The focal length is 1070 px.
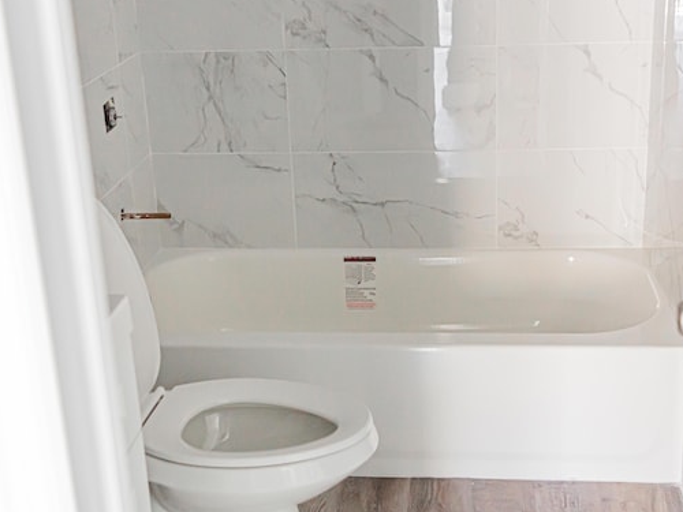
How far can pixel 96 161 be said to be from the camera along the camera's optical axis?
2915 millimetres

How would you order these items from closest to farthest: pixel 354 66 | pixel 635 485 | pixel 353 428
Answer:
1. pixel 353 428
2. pixel 635 485
3. pixel 354 66

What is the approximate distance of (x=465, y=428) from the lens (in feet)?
9.10

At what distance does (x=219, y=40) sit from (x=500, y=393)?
1.41 m

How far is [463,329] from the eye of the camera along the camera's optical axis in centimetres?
344

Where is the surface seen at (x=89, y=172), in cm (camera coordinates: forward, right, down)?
(102, -24, -8)

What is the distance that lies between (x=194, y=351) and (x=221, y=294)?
681mm

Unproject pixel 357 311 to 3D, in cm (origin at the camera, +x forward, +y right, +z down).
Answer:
(348, 5, 18)

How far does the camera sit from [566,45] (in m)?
3.19

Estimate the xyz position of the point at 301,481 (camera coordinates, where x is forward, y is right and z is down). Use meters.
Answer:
(2.13, -0.08, 0.45)

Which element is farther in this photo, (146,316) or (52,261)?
(146,316)

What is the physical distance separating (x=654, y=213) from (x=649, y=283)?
0.71ft

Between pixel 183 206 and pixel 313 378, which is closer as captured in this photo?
pixel 313 378

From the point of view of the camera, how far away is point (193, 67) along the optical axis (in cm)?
336

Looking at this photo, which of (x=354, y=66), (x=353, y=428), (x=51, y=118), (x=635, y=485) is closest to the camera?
(x=51, y=118)

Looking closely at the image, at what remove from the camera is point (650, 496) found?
8.89 feet

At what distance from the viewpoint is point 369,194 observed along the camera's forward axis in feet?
11.2

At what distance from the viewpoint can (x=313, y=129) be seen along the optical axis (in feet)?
11.1

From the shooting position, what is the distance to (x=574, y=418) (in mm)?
2746

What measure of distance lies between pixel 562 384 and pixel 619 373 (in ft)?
0.48

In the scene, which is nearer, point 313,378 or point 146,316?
point 146,316

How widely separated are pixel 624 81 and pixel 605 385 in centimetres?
100

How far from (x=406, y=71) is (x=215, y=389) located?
1275mm
